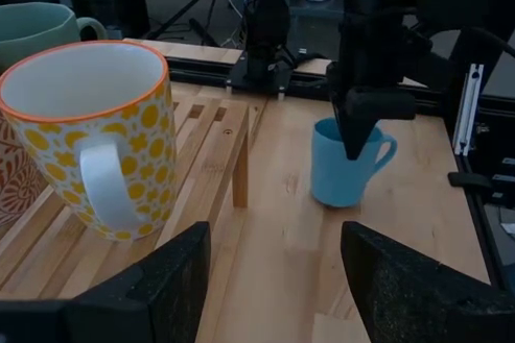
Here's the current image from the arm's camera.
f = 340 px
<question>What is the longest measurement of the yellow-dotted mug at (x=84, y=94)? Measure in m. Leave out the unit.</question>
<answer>0.118</answer>
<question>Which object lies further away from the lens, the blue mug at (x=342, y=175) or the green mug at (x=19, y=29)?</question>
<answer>blue mug</answer>
